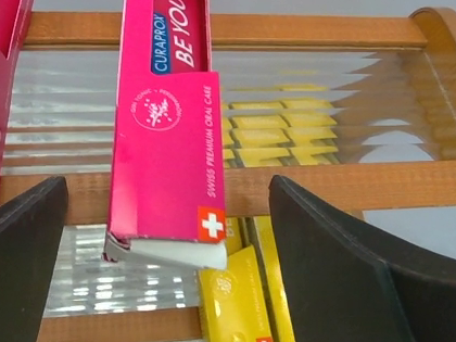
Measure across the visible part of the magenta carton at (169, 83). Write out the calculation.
Physical size ≈ 3.5 cm
Endpoints: (118, 79), (219, 87)
Size in the image = √((219 − 118)² + (87 − 79)²) = 101 px
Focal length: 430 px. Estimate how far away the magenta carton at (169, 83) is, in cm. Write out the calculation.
Distance = focal length × physical size ÷ size in the image = 430 × 3.5 ÷ 101 = 14.9 cm
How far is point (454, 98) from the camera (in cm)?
19.7
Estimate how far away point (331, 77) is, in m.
0.215
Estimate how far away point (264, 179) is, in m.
0.174
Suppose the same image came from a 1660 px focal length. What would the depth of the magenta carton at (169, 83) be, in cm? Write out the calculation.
Distance = focal length × physical size ÷ size in the image = 1660 × 3.5 ÷ 101 = 57.5 cm
